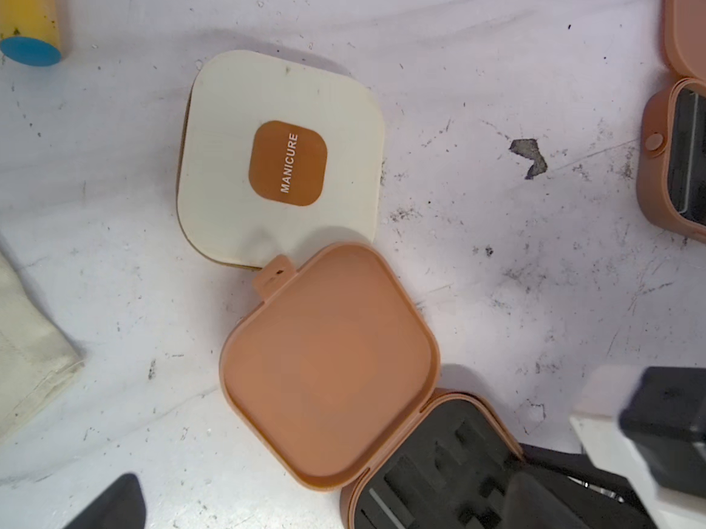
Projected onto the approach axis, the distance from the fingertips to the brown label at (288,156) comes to 159 mm.
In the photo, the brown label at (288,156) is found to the left of the gripper.
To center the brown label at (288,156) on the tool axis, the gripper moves 23 mm to the left and 38 mm up.
